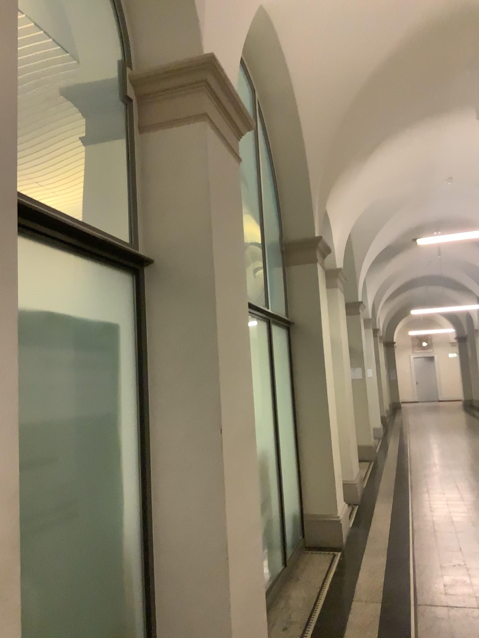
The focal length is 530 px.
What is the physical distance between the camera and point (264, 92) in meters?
4.95

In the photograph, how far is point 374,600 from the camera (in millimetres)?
3775

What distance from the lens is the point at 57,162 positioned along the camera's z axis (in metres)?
1.89

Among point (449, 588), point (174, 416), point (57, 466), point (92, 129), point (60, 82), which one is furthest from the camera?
point (449, 588)

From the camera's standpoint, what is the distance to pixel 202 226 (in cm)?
236

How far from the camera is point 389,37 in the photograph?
4840 millimetres

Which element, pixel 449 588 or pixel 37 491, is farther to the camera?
pixel 449 588

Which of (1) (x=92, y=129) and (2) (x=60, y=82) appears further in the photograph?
(1) (x=92, y=129)

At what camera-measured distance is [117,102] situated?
2336 millimetres

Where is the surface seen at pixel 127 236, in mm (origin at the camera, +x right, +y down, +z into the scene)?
(-499, -338, 2395)

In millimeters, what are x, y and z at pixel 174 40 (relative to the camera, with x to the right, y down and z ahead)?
(-293, -1251, 2449)

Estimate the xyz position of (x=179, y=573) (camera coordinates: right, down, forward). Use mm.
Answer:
(-243, 1080, 2205)

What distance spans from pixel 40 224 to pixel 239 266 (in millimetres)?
1019

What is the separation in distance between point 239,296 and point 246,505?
98 cm

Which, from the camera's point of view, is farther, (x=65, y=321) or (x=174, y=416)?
(x=174, y=416)

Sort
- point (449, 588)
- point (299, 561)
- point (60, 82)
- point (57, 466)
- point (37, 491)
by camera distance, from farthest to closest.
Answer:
point (299, 561) > point (449, 588) > point (60, 82) > point (57, 466) > point (37, 491)

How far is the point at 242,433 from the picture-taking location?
8.28 ft

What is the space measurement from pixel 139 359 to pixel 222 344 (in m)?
0.37

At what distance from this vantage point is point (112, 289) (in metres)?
2.19

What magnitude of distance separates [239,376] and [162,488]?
0.61 metres

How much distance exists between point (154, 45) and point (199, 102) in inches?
13.2

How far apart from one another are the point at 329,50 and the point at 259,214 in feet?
5.22

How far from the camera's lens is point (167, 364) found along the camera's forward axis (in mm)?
2320
